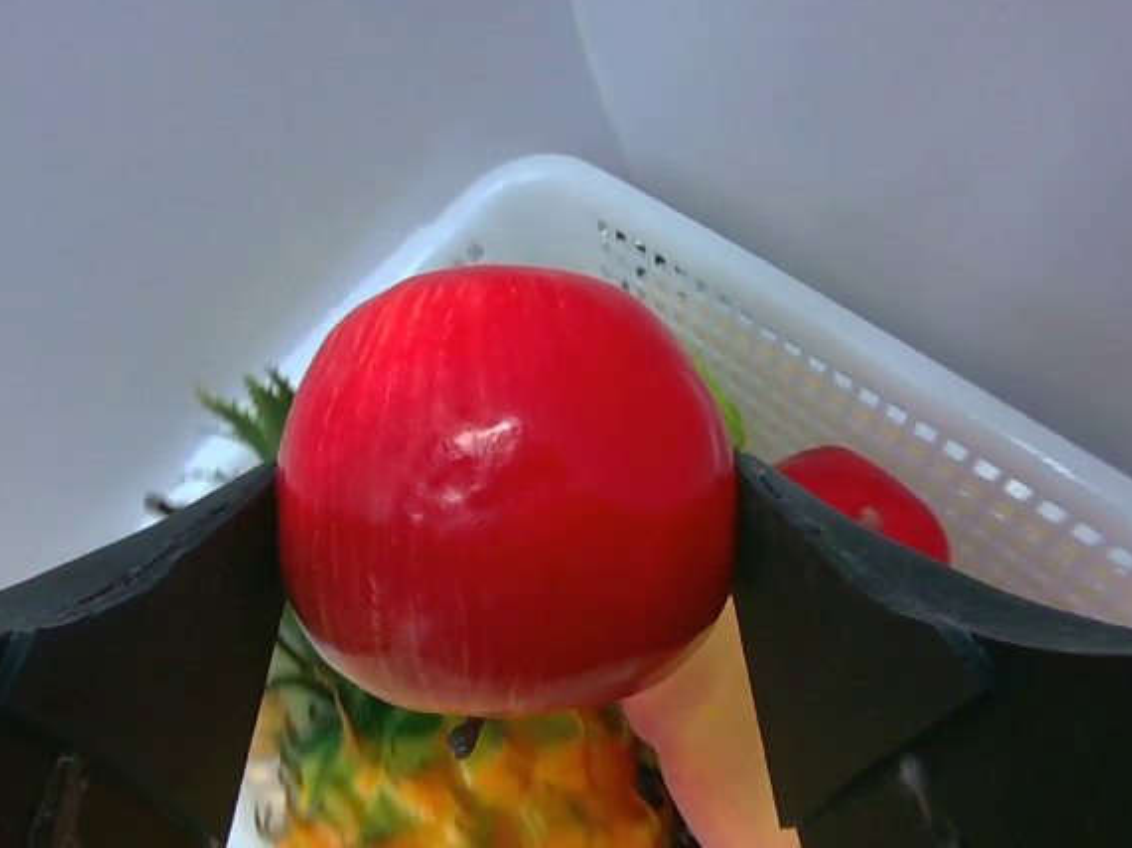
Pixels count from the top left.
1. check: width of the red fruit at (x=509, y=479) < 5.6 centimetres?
no
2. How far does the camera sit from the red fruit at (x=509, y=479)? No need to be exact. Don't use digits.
eleven centimetres
